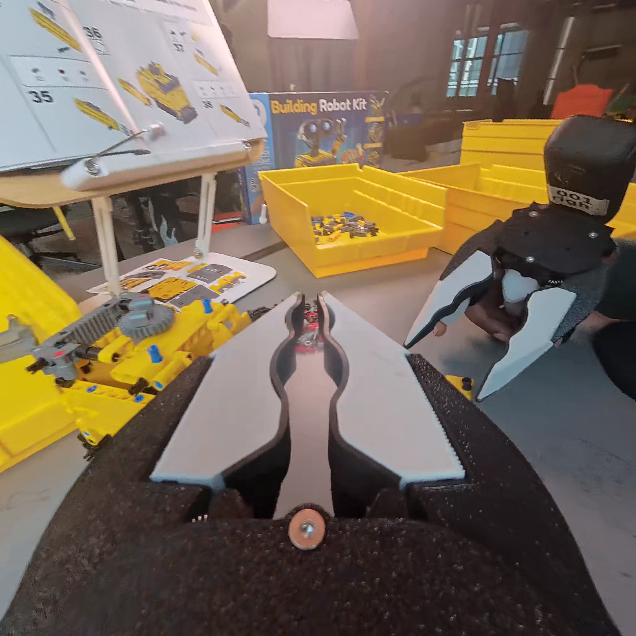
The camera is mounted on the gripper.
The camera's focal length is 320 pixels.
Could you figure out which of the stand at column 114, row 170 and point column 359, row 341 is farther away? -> The stand at column 114, row 170.
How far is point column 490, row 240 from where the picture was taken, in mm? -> About 270 mm from the camera.
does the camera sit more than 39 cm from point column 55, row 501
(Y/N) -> N
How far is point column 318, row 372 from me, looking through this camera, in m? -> 0.291 m.
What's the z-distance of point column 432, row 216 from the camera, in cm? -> Depth: 48.2 cm.
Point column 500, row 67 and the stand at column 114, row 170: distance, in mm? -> ~5572 mm
